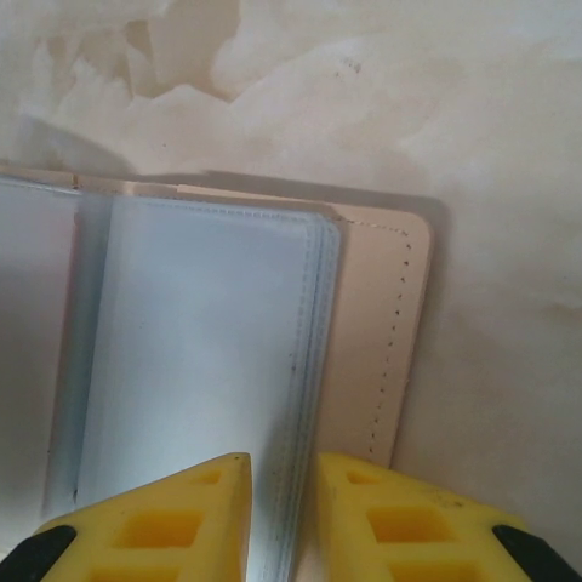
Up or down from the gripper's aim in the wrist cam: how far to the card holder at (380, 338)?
2.7 cm up
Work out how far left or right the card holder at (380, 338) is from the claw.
1.7 cm right
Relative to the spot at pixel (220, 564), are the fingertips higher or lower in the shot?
higher
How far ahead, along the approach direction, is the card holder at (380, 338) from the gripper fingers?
0.7 cm
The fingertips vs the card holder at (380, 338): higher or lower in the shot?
lower
